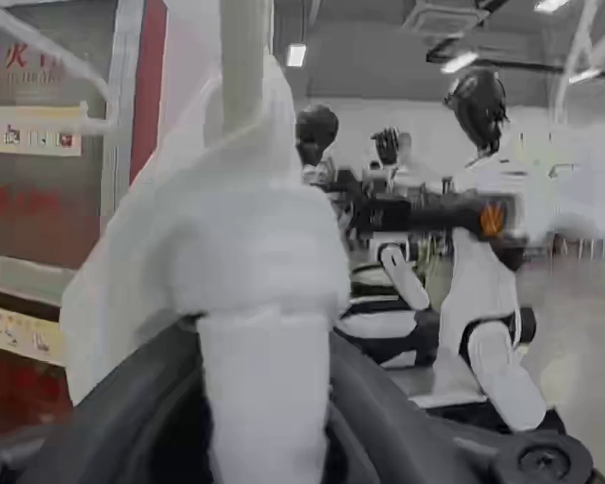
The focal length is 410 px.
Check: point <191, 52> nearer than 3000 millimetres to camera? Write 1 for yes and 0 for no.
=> 1
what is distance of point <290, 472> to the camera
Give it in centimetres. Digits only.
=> 8.1
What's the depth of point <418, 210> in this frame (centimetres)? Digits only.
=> 65.1
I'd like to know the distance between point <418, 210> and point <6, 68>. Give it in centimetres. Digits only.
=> 107.1
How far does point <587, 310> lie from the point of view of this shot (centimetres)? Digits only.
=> 323.2
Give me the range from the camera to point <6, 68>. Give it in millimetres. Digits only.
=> 831
